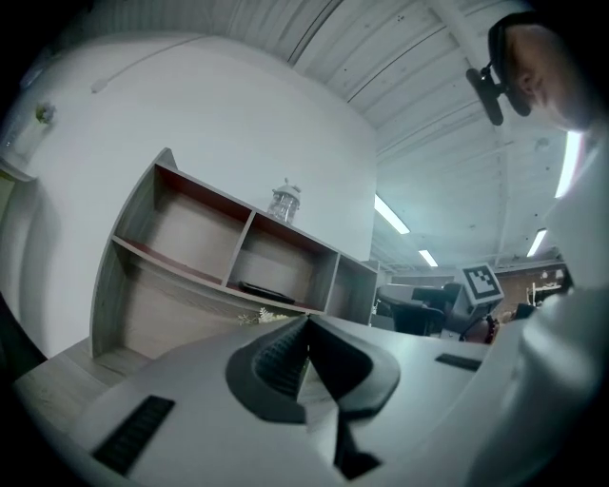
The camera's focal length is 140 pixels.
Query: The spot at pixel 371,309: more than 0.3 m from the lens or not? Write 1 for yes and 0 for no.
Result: 1
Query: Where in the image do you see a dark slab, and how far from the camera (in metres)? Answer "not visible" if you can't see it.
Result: 264,291, 0.380 m
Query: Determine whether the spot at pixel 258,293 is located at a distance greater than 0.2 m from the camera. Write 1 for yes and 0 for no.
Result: 1
